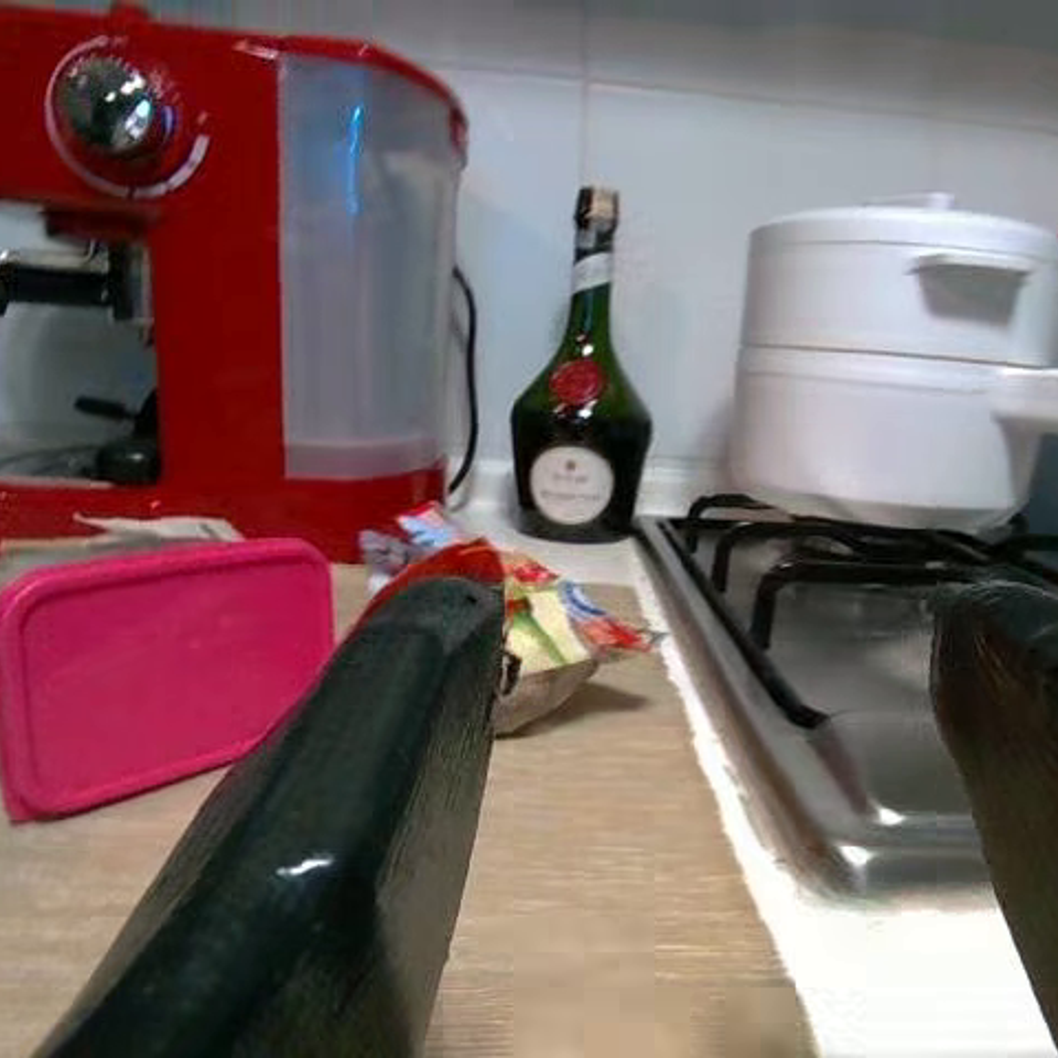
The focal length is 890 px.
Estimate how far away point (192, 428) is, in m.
0.478
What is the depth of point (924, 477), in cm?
49.2
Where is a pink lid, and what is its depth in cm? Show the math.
Pixel: (142, 671)
Edge pixels: (144, 553), (181, 777)
Size in pixels = √((181 − 144)² + (777 − 553)²) = 227 px
Physical size ≈ 6.4 cm
Distance from the camera = focal length × physical size / size in pixels = 890 × 6.4 / 227 = 25.1 cm
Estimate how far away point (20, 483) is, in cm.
48.0
